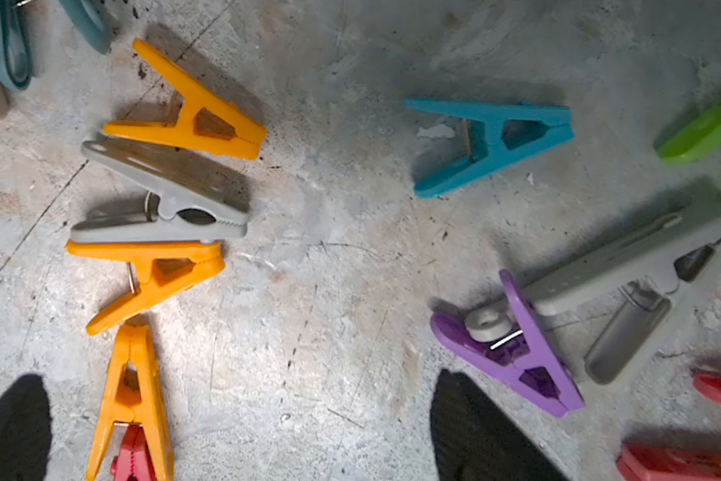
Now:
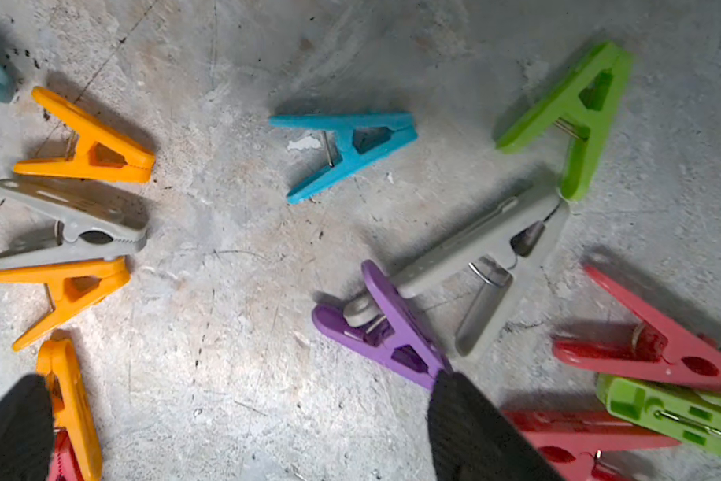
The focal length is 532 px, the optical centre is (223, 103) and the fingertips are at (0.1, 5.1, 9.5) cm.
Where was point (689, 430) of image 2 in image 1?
out of view
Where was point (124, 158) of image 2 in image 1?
[234, 129]
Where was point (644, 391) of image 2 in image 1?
out of view
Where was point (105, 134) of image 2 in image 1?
[214, 100]
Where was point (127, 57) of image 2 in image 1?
[241, 15]
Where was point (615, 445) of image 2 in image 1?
out of view
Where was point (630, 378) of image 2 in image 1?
out of view
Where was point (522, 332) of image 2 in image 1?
[659, 362]
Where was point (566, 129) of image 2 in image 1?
out of view
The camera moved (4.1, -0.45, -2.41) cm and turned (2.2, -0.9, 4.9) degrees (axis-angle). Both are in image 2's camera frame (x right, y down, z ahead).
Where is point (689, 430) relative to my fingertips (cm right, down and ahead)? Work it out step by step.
In image 1: out of view, so can't triangulate
Depth ≈ 16.6 cm
Right of the camera ≈ 14.6 cm
Down from the camera ≈ 9.6 cm
Offset = (right, down, depth) − fingertips = (14.6, 9.6, 16.6) − (0.1, 5.1, 9.5) = (14.5, 4.5, 7.1) cm
Between the fingers? no
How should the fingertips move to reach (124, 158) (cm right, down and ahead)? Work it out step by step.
In image 1: (234, 129)
Lens distortion: small
With the camera's turn undone = (234, 129) rotated by (-2.2, 0.9, -4.9) degrees = (245, 148)
Shift in x = 245 − 124 = 121 px
Pixels from centre = 245 − 223 = 22 px
Depth = (focal length × move right − pixels from centre × move ahead) / shift = (532 × 4.1 − 22 × (-2.41)) / 121 = (2181.2 − (-53.02)) / 121 = 2234.22 / 121 = 18.5 cm
Right of the camera = (x − centre x) × depth / focal length = (124 − 223) × 18.5 / 532 = -3.4 cm
Down from the camera = (y − centre y) × depth / focal length = (158 − 103) × 18.5 / 532 = 1.9 cm
Offset = (right, down, depth) − fingertips = (-3.4, 1.9, 18.5) − (0.1, 5.1, 9.5) = (-3.5, -3.2, 9.0) cm
Between the fingers? no
